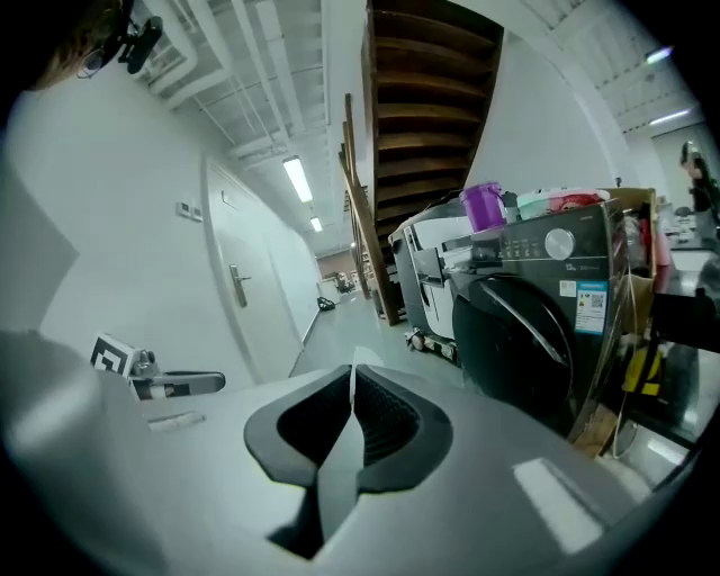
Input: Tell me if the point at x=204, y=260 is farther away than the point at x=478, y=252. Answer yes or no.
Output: Yes.
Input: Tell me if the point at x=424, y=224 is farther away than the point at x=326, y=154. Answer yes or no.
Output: No.
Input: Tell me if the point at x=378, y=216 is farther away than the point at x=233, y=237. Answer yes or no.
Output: Yes.
